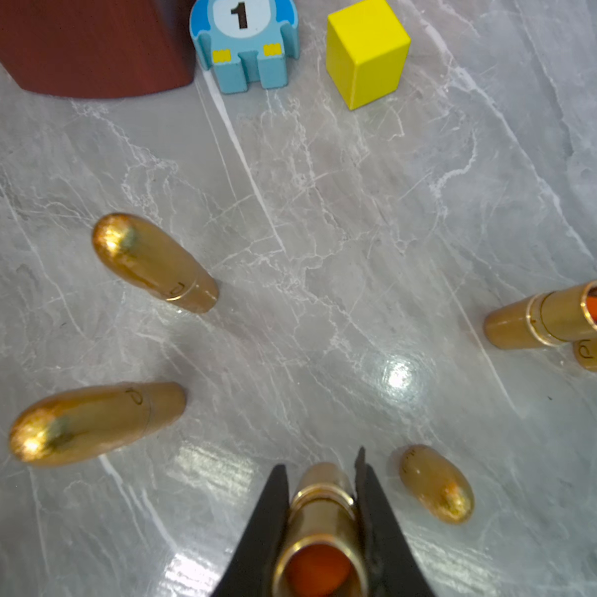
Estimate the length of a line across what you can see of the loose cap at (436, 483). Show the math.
Actual size ~ 3.7 cm
Edge pixels: (402, 451), (470, 516)
Size in the image = sqrt((470 - 402)**2 + (516 - 451)**2) = 94 px
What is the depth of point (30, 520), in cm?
13.9
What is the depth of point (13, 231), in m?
0.164
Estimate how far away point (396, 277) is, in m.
0.162
